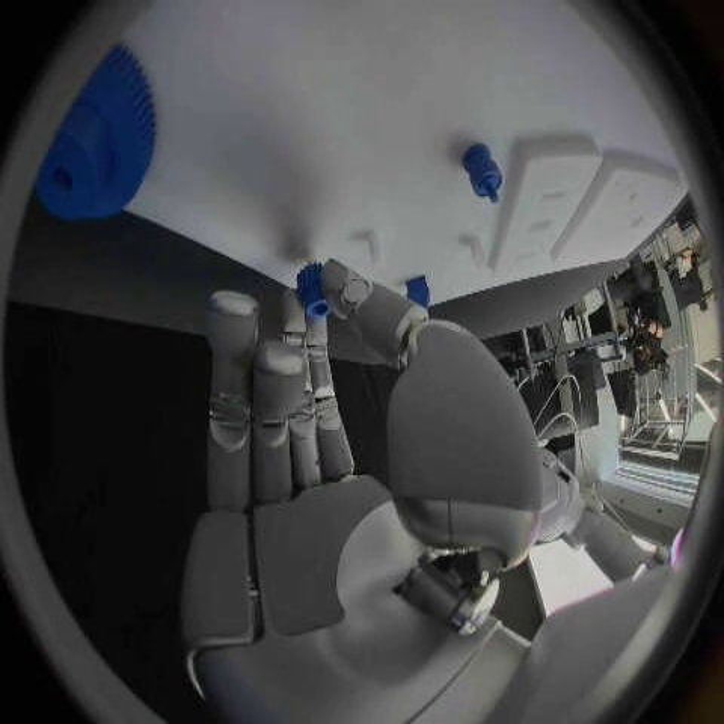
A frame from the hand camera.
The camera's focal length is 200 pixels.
Looking at this photo, is the spot at 276,273 or the spot at 234,204 farther from where the picture was taken?
=> The spot at 276,273.
Which object, the blue peg at 483,171 or the spot at 409,196, has more distance to the camera?
=> The spot at 409,196.
Find which of the spot at 527,254 and the spot at 493,210 lies farther from the camera.
=> The spot at 527,254.
How much extra depth does the spot at 257,231 have over the spot at 202,204, in mm?
=> Roughly 27mm.
Length of the straight line joining the blue peg at 483,171 and the spot at 276,273, in mm?
=> Roughly 131mm.
How long would a straight line from the spot at 202,204 to the spot at 527,254 be, in mm?
=> Roughly 219mm.
